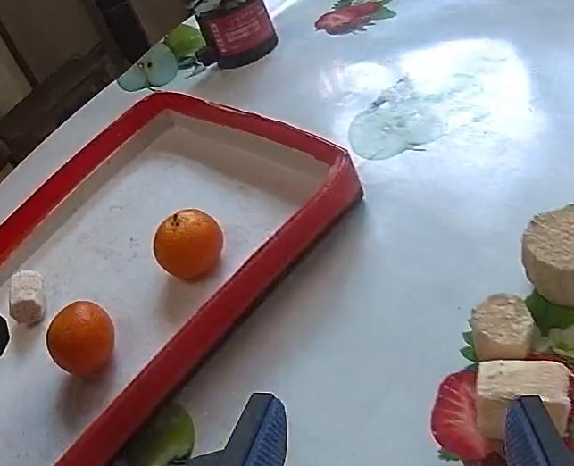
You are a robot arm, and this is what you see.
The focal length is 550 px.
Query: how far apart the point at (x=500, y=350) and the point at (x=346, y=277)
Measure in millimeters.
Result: I get 87 mm.
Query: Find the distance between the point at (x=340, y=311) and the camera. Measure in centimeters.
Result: Somewhere near 24 cm.
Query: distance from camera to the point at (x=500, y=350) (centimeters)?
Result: It's about 18 cm away.
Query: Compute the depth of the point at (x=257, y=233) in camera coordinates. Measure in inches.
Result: It's about 11 in away.
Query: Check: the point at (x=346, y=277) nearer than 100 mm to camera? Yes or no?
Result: No.
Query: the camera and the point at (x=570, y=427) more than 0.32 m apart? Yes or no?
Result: No.
